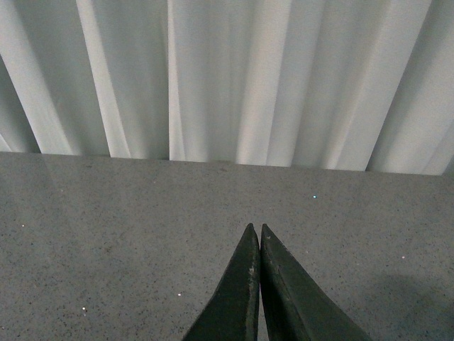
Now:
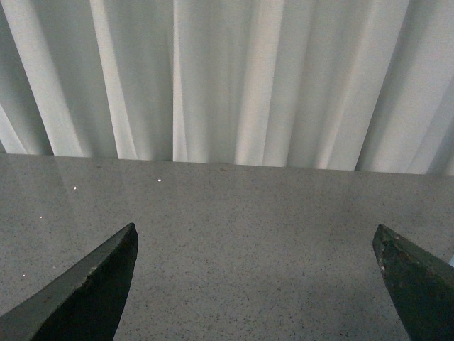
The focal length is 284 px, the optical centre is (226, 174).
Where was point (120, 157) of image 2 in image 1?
[112, 155]
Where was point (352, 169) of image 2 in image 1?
[363, 169]
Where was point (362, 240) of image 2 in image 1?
[376, 253]
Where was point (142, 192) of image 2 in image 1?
[135, 196]
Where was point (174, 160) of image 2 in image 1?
[171, 158]
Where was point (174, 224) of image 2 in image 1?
[169, 234]
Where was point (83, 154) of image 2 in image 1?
[72, 152]
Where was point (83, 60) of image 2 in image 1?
[68, 49]
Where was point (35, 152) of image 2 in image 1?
[21, 149]
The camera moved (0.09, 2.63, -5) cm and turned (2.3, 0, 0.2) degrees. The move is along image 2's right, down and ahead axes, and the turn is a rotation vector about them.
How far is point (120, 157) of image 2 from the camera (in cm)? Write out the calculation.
Match in image 1: (112, 155)
Lens distortion: small
Corrected for the turn = (112, 155) rotated by (-2.3, 0, -0.2) degrees = (112, 167)
Shift in y = 167 - 157 = 10 px
Pixels from centre = 167 - 174 = -7 px
Depth = (focal length * move down - pixels from centre * move ahead) / shift = (284 * 2.63 - (-7) * (-5)) / 10 = (746.92 - 35) / 10 = 711.92 / 10 = 71.2 cm
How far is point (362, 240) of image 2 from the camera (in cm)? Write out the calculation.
Match in image 1: (376, 253)
Lens distortion: small
Corrected for the turn = (376, 253) rotated by (-2.3, 0, -0.2) degrees = (378, 265)
Shift in y = 265 - 240 = 25 px
Pixels from centre = 265 - 174 = 91 px
Depth = (focal length * move down - pixels from centre * move ahead) / shift = (284 * 2.63 - 91 * (-5)) / 25 = (746.92 - (-455)) / 25 = 1201.92 / 25 = 48.1 cm
